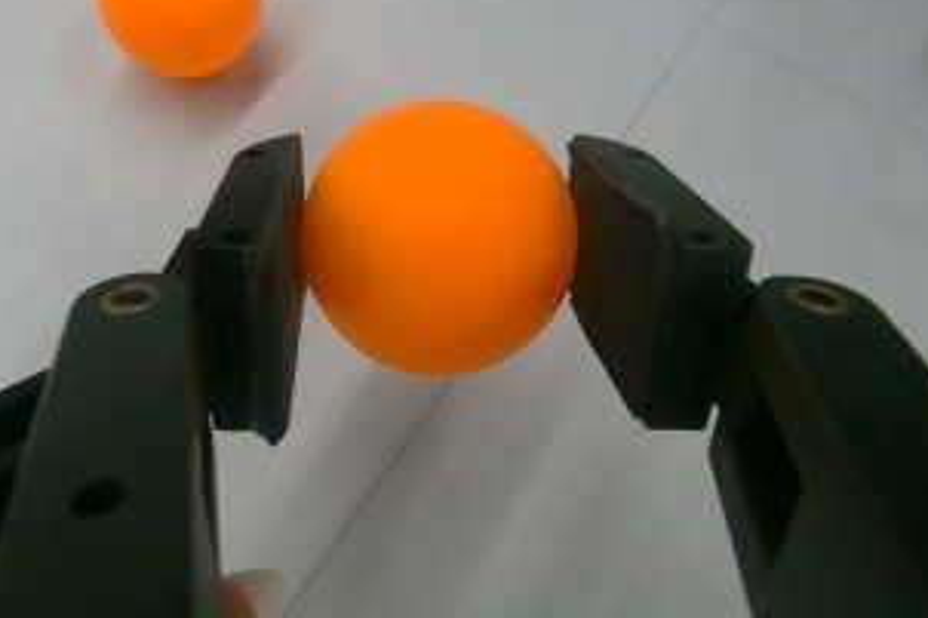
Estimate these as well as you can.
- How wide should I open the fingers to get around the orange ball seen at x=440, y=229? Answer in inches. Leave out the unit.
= 1.6
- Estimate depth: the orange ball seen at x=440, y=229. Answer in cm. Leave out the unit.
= 9.1
